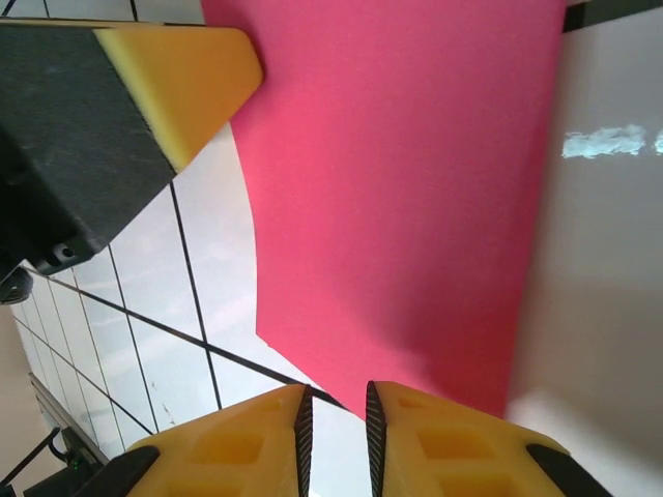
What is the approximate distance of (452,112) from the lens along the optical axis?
8.8 centimetres

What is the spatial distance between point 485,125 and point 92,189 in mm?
95

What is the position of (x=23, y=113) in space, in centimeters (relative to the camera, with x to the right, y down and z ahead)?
(-7.0, -3.2, 9.2)

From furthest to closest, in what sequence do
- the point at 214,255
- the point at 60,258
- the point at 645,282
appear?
1. the point at 214,255
2. the point at 60,258
3. the point at 645,282

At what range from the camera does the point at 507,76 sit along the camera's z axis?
3.10 inches

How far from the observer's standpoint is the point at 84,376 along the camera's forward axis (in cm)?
40.7

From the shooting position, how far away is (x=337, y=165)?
11.3cm

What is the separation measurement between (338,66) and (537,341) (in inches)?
3.20

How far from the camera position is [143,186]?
0.106 m

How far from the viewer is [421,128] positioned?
0.094 metres

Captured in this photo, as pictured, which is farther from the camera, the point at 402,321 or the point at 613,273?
the point at 402,321

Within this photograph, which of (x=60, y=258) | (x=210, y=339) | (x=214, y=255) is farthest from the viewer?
(x=210, y=339)

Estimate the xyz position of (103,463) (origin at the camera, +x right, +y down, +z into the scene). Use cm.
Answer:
(-26.1, 24.1, 46.4)

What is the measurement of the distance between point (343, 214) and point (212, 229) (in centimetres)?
7.2

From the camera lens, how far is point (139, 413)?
0.309 m

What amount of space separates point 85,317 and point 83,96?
0.306 meters

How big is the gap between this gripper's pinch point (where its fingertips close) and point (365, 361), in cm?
3.4

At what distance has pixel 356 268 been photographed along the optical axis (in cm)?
11.9

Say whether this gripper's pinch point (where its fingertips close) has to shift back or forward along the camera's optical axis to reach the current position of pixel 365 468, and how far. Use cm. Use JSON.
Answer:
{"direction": "forward", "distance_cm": 4.8}

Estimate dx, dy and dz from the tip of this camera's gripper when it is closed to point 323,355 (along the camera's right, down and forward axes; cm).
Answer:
(-0.5, 0.0, 4.6)

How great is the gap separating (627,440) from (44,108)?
0.472 ft

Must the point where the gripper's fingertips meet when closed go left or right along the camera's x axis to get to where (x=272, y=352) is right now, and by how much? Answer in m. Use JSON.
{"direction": "left", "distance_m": 0.025}

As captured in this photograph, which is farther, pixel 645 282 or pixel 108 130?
pixel 108 130

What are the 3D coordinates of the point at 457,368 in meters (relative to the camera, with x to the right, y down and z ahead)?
(0.032, 0.029, 0.104)

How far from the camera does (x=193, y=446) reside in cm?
6.4

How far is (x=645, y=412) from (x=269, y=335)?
117mm
